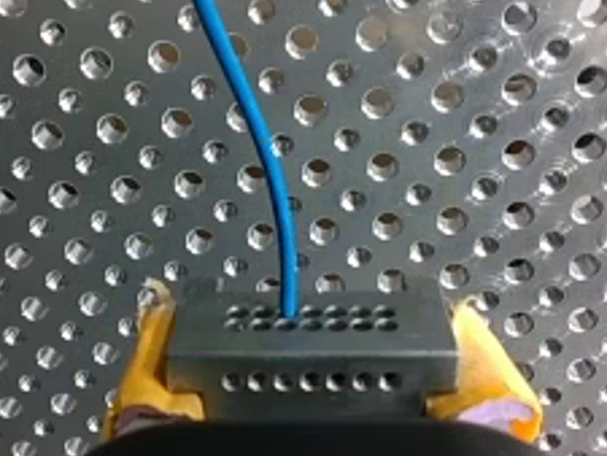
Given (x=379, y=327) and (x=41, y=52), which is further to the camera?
(x=41, y=52)

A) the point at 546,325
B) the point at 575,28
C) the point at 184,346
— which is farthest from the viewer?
the point at 546,325

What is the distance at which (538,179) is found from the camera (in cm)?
24.6

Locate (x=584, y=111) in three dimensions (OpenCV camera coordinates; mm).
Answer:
(81, -34, 236)

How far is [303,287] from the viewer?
0.267 metres

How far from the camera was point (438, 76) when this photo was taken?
0.233 metres

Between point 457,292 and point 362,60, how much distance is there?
83 millimetres

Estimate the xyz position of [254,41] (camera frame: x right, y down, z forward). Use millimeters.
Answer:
(-14, -53, 231)

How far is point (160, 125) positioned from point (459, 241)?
0.327ft

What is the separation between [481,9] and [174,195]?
0.106 metres

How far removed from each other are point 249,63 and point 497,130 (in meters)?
0.075

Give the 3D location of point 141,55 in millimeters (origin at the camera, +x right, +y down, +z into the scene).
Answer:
(-47, -50, 233)

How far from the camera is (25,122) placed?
244 mm

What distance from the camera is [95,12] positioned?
22.9cm

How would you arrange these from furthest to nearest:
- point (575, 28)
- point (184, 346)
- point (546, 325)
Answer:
point (546, 325) > point (575, 28) > point (184, 346)

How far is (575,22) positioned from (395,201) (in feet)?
0.236

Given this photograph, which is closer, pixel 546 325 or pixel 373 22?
pixel 373 22

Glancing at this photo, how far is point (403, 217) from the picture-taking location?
0.253 m

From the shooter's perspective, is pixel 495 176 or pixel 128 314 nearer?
pixel 495 176

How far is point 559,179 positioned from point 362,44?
0.242 ft

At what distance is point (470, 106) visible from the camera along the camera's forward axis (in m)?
0.237

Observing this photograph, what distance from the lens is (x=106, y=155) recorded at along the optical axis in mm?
248

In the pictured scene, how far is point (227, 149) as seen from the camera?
0.246 meters
